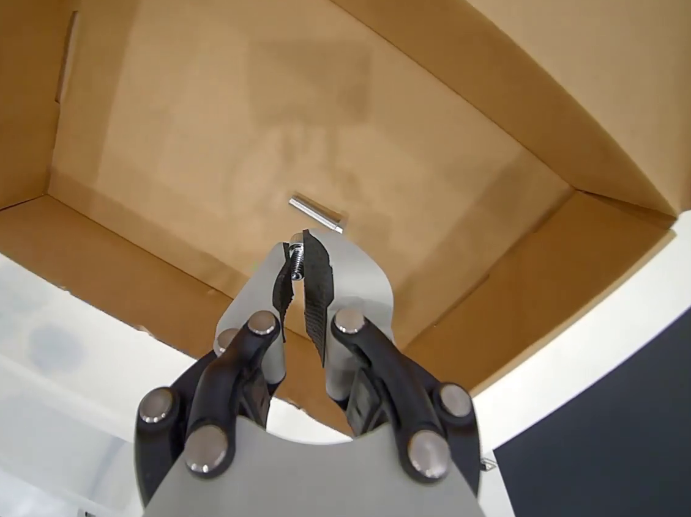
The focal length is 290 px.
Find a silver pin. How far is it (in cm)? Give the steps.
Location: (315, 216)
Opposite edges: (291, 197), (343, 231)
Apparent size = √((343 − 291)² + (231 − 197)²) = 62 px
True size ≈ 4.0 cm
Distance from the camera = focal length × true size ÷ apparent size = 290 × 4.0 ÷ 62 = 18.7 cm
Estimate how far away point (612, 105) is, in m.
0.10
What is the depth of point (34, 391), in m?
0.35
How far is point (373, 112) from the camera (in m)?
0.16
